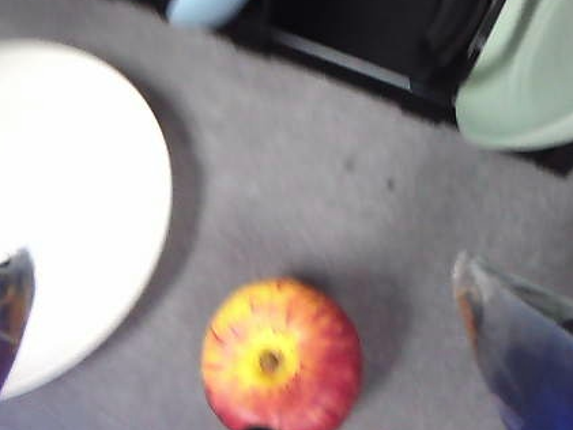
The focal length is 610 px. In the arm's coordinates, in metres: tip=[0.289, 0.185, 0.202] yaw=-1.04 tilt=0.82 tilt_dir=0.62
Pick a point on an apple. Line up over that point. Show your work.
Apple: pixel (282, 351)
Going straight down, the gripper lands at: (273, 350)
Error right in the picture ≈ 0.003 m
Error up in the picture ≈ -0.001 m
Picture right, in the arm's axes = (cos(yaw), sin(yaw)) = (cos(-1.04), sin(-1.04)) = (0.506, -0.862)
Picture up, in the arm's axes = (-sin(yaw), cos(yaw)) = (0.862, 0.506)
Move = error right · picture right + error up · picture up = 0.003 · (0.506, -0.862) + (-0.001) · (0.862, 0.506) = (0.001, -0.003) m
Goal = tip + move = (0.289, 0.185) + (0.001, -0.003) = (0.290, 0.182) m
Distance to move = √(0.001² + (-0.003)²) = 0.003 m
Already lined up (within 0.02 m)? 0.003 < 0.02, so yes
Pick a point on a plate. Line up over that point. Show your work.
Plate: pixel (12, 146)
Going straight down, the gripper lands at: (273, 350)
Error right in the picture ≈ -0.156 m
Error up in the picture ≈ 0.123 m
Picture right, in the arm's axes = (cos(yaw), sin(yaw)) = (cos(-1.04), sin(-1.04)) = (0.506, -0.862)
Picture up, in the arm's axes = (-sin(yaw), cos(yaw)) = (0.862, 0.506)
Move = error right · picture right + error up · picture up = -0.156 · (0.506, -0.862) + 0.123 · (0.862, 0.506) = (0.027, 0.197) m
Goal = tip + move = (0.289, 0.185) + (0.027, 0.197) = (0.316, 0.382) m
Distance to move = √(0.027² + 0.197²) = 0.199 m
Already lined up (within 0.02 m)? 0.199 ≥ 0.02, so no
